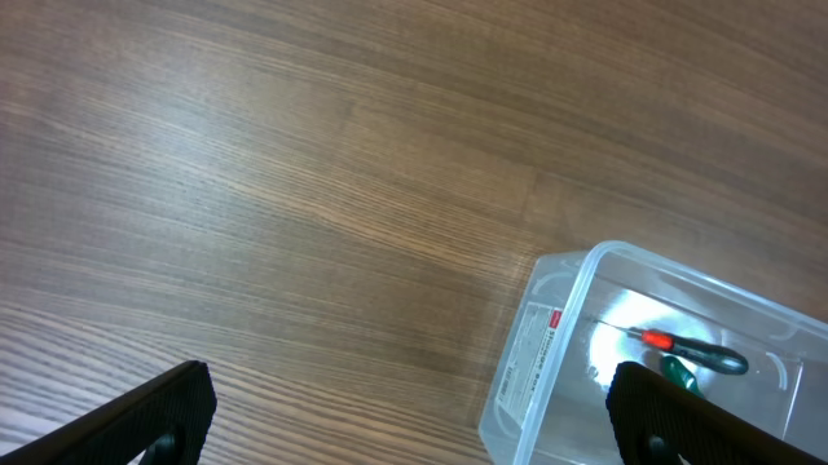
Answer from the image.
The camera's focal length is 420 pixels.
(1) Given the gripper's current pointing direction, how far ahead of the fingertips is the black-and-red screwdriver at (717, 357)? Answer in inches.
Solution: 7.9 in
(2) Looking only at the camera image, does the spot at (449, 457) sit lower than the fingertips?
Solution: Yes
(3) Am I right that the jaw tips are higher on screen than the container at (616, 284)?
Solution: No
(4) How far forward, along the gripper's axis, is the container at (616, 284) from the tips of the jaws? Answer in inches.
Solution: 9.4 in
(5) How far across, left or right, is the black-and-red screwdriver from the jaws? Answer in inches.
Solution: Right: 10.2 in
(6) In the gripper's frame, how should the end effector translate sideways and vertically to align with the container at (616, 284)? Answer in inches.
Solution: Right: 6.9 in, down: 5.0 in
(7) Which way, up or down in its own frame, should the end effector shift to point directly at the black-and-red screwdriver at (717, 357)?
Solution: Down
